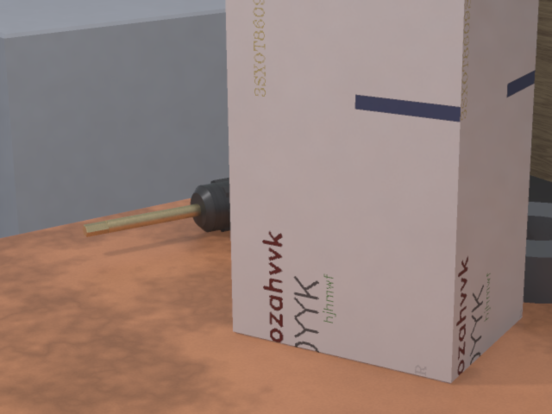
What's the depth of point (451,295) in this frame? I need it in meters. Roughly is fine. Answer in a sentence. Point (451,295) has a depth from the camera of 0.41 metres.
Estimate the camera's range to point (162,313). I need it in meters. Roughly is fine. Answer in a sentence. The camera sees point (162,313) at a depth of 0.48 metres.
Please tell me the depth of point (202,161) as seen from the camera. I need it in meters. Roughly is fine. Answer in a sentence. Point (202,161) lies at roughly 1.59 metres from the camera.
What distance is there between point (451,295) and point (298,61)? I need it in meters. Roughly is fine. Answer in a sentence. The distance of point (451,295) from point (298,61) is about 0.09 metres.
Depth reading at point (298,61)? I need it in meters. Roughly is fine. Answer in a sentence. By my estimate, point (298,61) is 0.42 metres from the camera.
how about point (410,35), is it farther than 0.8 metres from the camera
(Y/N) N.
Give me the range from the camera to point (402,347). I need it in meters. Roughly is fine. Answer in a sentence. From the viewpoint of this photo, point (402,347) is 0.43 metres away.
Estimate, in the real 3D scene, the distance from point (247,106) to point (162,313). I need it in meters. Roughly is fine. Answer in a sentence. Point (162,313) lies at a distance from point (247,106) of about 0.10 metres.
